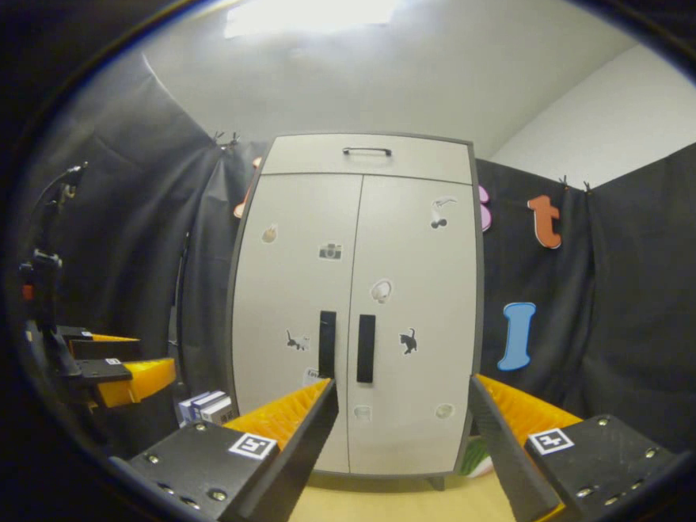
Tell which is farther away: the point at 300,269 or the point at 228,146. The point at 228,146
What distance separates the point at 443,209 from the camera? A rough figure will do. 53 centimeters
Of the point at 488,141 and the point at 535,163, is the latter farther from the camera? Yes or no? No
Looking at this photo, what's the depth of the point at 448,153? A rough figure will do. 58 centimeters
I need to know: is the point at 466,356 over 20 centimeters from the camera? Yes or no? Yes
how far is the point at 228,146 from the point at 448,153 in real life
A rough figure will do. 101 centimeters
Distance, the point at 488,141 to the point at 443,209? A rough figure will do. 227 centimeters
